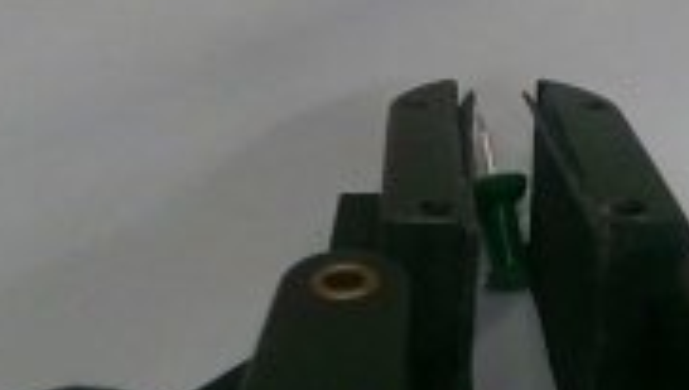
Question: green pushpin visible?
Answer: yes

